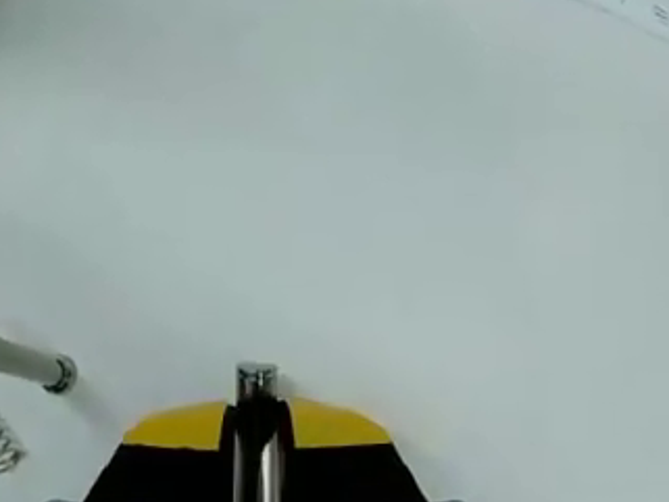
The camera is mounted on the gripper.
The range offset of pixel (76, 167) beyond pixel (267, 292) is 0.03 m.
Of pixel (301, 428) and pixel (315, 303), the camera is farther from pixel (315, 303).
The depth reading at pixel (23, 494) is 0.12 m.
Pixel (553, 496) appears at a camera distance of 0.12 m.
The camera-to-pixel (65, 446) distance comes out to 0.13 m.
